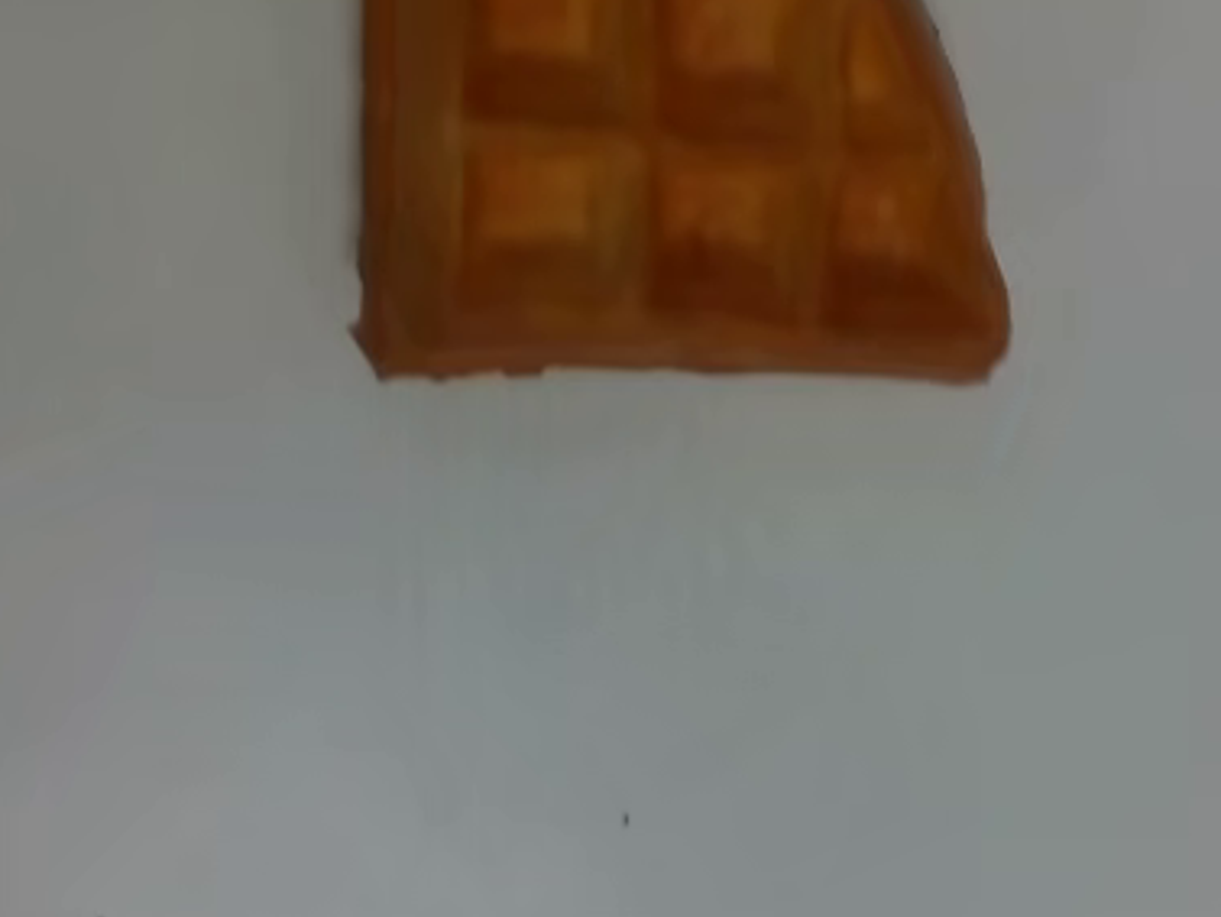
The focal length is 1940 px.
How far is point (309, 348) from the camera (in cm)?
26.3
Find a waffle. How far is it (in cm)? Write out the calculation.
Pixel: (668, 140)
Opposite edges: (367, 76), (950, 76)
Apparent span = 950 - 367 = 583 px
True span ≈ 7.2 cm
Distance = focal length * true span / apparent span = 1940 * 7.2 / 583 = 24.0 cm
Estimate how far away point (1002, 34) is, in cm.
27.6
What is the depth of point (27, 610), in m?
0.262
